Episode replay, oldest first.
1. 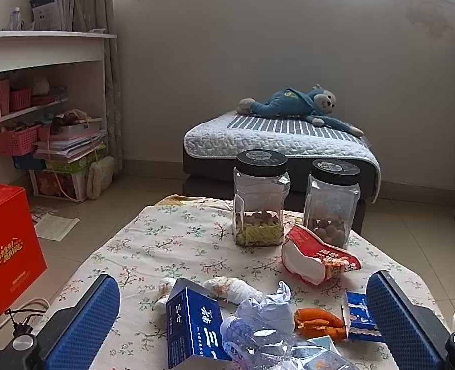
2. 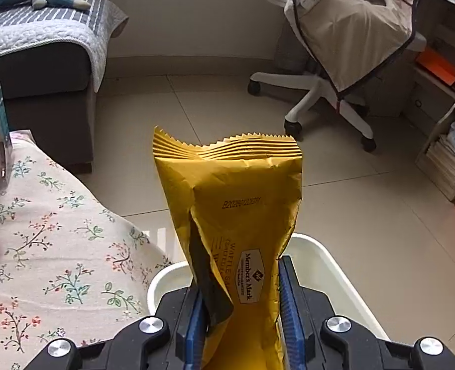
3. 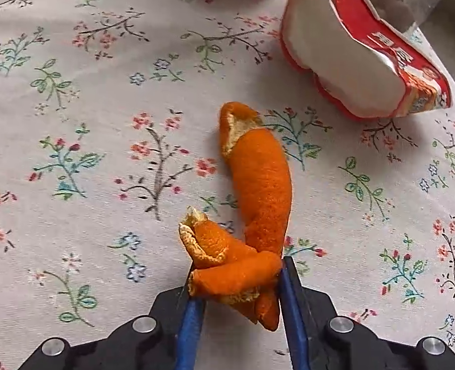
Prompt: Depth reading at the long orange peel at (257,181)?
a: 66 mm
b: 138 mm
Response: b

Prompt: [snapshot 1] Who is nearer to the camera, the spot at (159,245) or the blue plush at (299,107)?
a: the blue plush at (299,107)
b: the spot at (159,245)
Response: b

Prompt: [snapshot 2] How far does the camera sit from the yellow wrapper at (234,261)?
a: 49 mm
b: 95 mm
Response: b

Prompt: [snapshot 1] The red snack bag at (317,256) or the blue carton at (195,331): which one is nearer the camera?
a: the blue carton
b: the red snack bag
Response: a

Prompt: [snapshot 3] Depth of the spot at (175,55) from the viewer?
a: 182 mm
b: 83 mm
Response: a

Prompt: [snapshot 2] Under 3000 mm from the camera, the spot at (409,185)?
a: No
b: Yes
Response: b

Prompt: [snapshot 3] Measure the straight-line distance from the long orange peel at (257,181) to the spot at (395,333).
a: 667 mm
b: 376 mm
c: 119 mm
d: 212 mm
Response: c

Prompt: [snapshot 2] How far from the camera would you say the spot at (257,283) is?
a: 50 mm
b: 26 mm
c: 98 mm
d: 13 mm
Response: c

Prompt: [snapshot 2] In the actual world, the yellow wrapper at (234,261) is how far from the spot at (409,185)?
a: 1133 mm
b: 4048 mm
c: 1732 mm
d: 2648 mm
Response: a

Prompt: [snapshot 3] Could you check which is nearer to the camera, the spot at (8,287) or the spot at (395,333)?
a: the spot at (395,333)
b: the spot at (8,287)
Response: b

